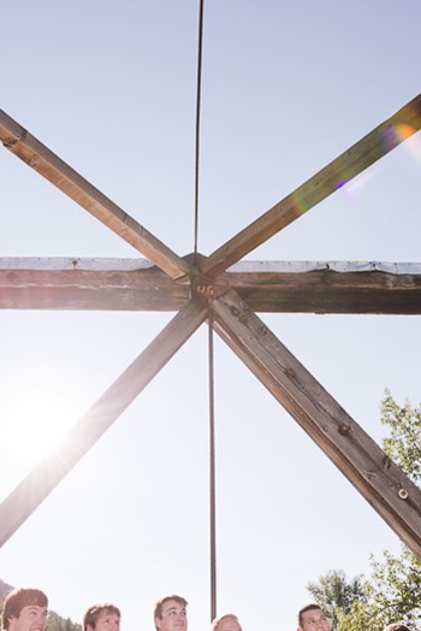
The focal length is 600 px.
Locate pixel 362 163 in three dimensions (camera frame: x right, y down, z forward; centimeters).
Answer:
(71, -71, 281)

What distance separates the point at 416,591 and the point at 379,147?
10.2 m

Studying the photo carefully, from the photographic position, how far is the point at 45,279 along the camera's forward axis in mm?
3808

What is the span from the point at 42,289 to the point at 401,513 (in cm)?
251

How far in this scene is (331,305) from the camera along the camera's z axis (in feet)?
12.9

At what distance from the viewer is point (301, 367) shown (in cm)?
341

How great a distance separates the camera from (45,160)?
2.70 m

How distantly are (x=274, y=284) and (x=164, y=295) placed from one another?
0.71 m

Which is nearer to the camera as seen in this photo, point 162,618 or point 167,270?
point 162,618

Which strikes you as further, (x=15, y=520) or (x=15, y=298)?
(x=15, y=298)

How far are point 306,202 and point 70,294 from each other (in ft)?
5.60

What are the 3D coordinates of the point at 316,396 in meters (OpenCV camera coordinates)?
(0.59, 0.45, 3.33)

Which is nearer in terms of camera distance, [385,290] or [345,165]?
[345,165]

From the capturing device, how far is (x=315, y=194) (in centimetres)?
293

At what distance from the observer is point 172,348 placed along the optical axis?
3551 millimetres

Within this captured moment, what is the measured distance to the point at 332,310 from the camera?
12.9ft

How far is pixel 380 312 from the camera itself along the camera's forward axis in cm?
399

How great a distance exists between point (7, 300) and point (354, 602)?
401 inches

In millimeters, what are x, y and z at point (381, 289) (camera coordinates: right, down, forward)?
(1095, -165, 3848)

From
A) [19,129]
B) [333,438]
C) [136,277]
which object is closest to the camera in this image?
[19,129]

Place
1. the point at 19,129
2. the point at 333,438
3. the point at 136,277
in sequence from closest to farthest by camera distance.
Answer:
1. the point at 19,129
2. the point at 333,438
3. the point at 136,277

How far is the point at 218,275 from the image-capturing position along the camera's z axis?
3.70 metres

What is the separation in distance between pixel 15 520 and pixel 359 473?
5.82 ft
